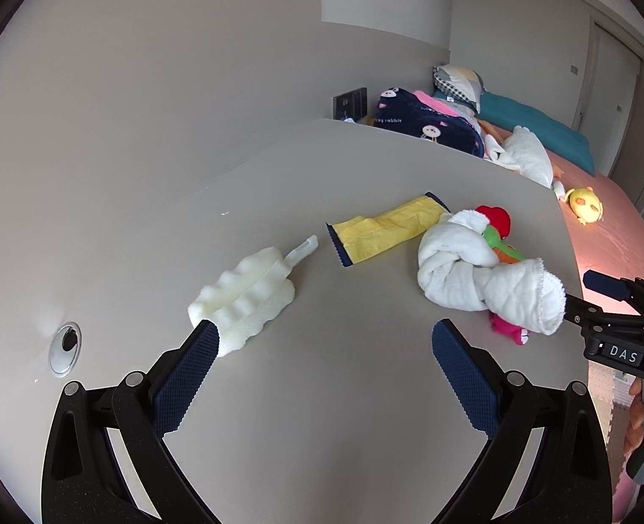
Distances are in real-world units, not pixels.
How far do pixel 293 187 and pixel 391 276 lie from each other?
16.8 centimetres

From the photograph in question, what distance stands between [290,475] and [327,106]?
23.34 inches

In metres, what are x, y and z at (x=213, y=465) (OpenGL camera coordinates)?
(-0.070, -0.130, -0.119)

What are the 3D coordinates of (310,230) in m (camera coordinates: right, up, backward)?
(-0.012, 0.031, -0.258)

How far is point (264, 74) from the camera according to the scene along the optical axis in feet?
1.024

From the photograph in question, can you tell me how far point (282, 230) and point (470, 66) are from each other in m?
2.955

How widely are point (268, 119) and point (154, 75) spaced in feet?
0.694

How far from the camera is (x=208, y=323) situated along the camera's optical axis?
0.324 ft

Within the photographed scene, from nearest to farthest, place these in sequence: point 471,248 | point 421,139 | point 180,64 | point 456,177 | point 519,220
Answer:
point 471,248 < point 180,64 < point 519,220 < point 456,177 < point 421,139

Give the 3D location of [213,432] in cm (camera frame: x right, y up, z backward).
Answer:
(-7.1, -11.2, -13.5)

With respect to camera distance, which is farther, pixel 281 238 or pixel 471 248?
pixel 281 238

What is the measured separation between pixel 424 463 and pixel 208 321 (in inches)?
5.89

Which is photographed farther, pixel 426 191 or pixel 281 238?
pixel 426 191

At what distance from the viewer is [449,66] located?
134.0cm

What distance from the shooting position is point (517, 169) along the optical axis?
79.9 centimetres

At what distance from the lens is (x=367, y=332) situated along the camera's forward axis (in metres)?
0.184

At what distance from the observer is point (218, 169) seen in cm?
33.0

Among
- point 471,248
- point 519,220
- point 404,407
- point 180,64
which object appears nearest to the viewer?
point 404,407

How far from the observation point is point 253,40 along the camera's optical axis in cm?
25.7

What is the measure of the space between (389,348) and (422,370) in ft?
0.096

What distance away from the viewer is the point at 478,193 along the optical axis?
11.97 inches

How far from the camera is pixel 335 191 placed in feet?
0.995

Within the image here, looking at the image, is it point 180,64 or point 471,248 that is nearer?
point 471,248
